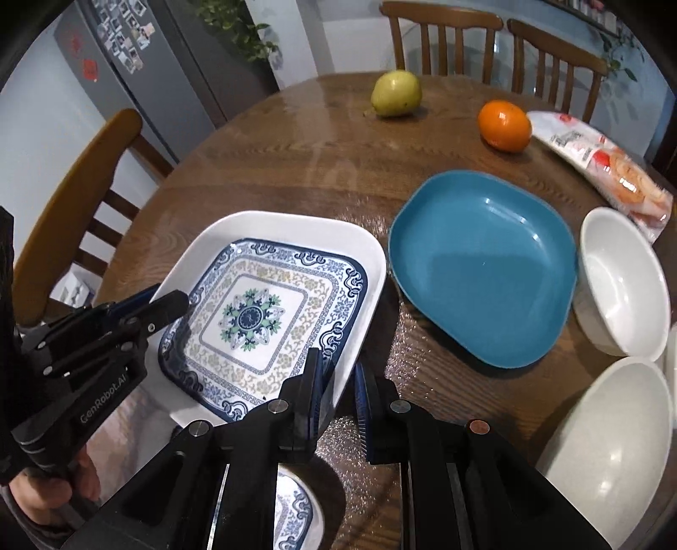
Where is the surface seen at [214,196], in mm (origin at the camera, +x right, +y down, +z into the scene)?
(-135, -104, 255)

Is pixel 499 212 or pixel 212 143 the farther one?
pixel 212 143

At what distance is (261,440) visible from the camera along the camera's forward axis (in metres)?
0.062

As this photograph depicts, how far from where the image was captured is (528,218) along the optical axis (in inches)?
6.00

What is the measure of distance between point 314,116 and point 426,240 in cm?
24.6

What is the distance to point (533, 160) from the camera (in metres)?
0.198

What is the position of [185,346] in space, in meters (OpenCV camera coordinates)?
(-0.101, 0.038, 0.151)

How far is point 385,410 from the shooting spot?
0.080m

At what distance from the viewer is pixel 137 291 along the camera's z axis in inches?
8.76

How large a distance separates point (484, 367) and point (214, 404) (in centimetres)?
16.4

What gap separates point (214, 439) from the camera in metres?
0.064

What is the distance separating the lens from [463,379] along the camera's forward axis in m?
0.137

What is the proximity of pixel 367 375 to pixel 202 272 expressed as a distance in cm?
14.5

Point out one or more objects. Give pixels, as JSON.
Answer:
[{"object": "snack packet", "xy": [605, 165]}]

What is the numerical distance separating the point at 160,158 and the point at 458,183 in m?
0.534

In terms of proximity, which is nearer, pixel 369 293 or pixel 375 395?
pixel 375 395

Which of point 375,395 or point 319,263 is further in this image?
point 319,263

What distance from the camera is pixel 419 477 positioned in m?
0.050
